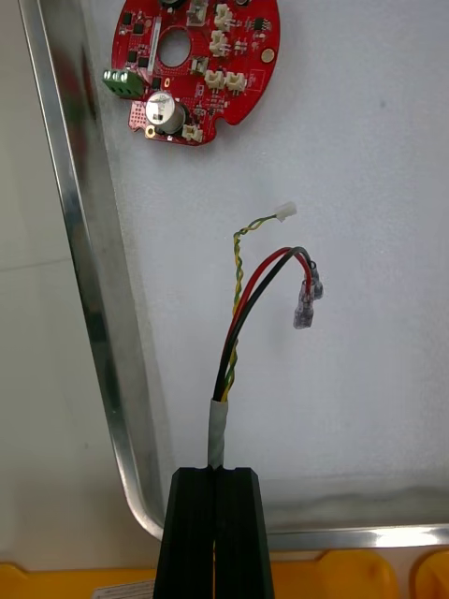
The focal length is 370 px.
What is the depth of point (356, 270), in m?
0.197
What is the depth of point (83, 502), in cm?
25.0
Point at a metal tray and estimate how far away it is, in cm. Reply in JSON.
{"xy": [61, 63], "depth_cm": 18.2}
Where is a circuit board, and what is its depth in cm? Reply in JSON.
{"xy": [229, 59], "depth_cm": 17.7}
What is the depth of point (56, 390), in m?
0.241
